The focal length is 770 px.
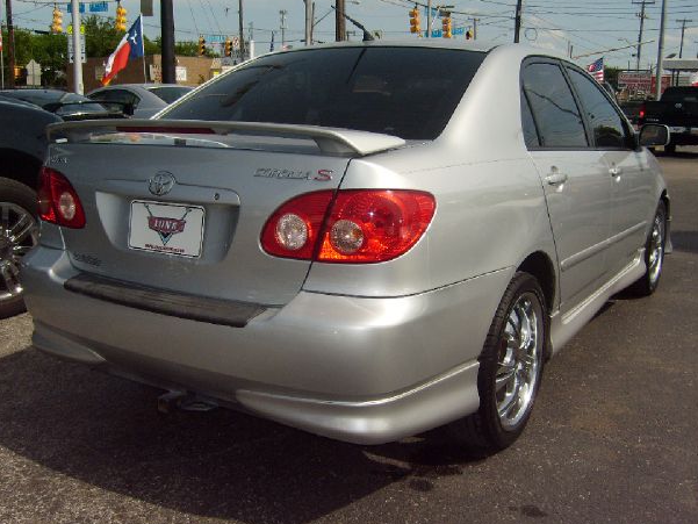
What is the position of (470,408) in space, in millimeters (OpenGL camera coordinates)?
(420, -504, -2650)

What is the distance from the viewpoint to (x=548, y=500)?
269 centimetres

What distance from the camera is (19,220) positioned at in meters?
4.63

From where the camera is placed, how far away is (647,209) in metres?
4.90

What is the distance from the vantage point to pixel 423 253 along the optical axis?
7.63ft

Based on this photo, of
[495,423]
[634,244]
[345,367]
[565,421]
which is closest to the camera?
[345,367]

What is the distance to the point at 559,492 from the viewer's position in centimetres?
275

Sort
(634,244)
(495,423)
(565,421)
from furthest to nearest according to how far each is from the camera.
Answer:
1. (634,244)
2. (565,421)
3. (495,423)

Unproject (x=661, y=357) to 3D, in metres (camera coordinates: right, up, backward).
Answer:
(1.74, -0.53, -4.29)

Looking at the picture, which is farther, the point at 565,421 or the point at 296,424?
the point at 565,421

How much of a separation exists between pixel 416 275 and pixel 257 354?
529 millimetres

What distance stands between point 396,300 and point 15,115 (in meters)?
3.47

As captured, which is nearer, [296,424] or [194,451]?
[296,424]

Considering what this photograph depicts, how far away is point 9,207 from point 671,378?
385 cm

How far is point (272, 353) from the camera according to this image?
226 cm

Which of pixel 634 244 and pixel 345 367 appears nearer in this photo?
pixel 345 367

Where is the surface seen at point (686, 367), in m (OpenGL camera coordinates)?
(1.81, -0.57, -4.12)

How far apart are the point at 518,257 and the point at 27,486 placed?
1.95 m

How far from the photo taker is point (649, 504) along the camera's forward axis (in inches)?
105

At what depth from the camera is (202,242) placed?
2.45 metres

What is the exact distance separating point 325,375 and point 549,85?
2103 mm

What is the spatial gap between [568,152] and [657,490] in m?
1.51

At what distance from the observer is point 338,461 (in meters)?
2.95
